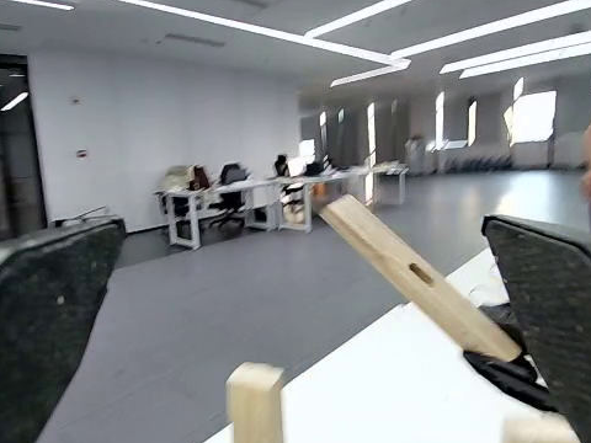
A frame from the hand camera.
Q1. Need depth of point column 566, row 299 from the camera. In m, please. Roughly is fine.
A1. Looks like 0.06 metres.

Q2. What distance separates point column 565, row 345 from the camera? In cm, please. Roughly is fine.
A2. That's 6 centimetres.

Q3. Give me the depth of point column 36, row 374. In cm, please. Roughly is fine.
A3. Around 7 centimetres.

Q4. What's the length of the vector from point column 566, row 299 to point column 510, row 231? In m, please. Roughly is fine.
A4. approx 0.02 metres

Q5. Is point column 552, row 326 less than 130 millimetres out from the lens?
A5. Yes

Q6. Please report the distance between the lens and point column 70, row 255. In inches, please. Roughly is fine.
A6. Roughly 3 inches from the viewpoint.

